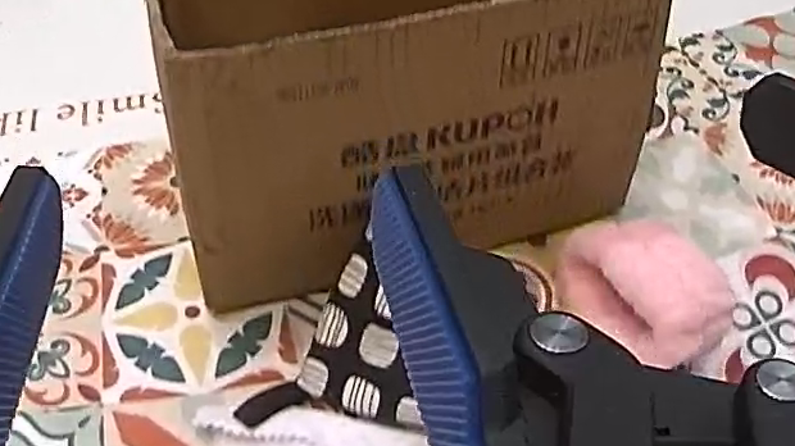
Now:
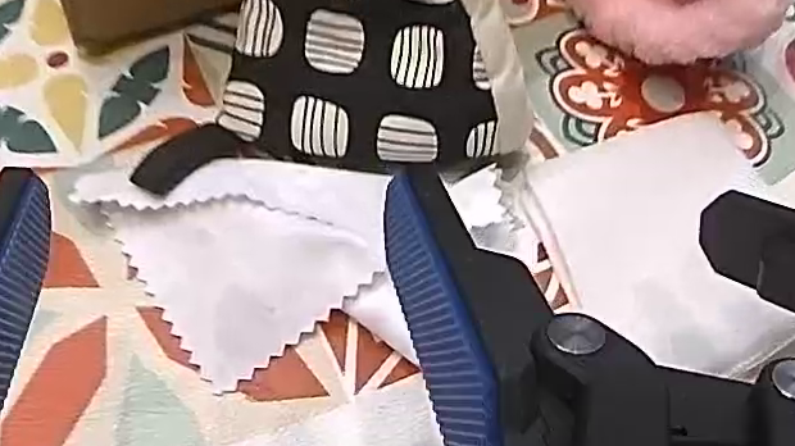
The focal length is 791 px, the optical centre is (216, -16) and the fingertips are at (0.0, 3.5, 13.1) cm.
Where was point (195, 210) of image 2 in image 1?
[272, 442]
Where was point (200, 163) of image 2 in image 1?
[281, 408]
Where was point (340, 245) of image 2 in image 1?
out of view
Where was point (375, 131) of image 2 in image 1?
[396, 406]
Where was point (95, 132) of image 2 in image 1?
[213, 372]
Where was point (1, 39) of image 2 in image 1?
[152, 288]
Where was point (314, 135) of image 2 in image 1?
[357, 401]
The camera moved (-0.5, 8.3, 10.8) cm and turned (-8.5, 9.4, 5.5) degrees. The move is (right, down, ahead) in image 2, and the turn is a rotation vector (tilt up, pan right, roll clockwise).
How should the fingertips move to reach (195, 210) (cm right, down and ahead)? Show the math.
Same point in image 1: (272, 442)
Lens distortion: too large to triangulate
Depth by eye ≈ 20.6 cm
Right of the camera ≈ -0.6 cm
Down from the camera ≈ 6.1 cm
Offset = (right, down, depth) - fingertips = (-0.6, 6.1, 20.6) - (0.0, 3.5, 13.1) = (-0.6, 2.6, 7.5) cm
Between the fingers? no
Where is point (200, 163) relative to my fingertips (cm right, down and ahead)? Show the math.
Same point in image 1: (281, 408)
Lens distortion: too large to triangulate
Depth by eye ≈ 21.9 cm
Right of the camera = (x - centre x) · depth / focal length = (200 - 216) · 21.9 / 791 = -0.4 cm
Down from the camera = (y - centre y) · depth / focal length = (163 - (-16)) · 21.9 / 791 = 5.0 cm
Offset = (right, down, depth) - fingertips = (-0.4, 5.0, 21.9) - (0.0, 3.5, 13.1) = (-0.4, 1.5, 8.8) cm
Between the fingers? no
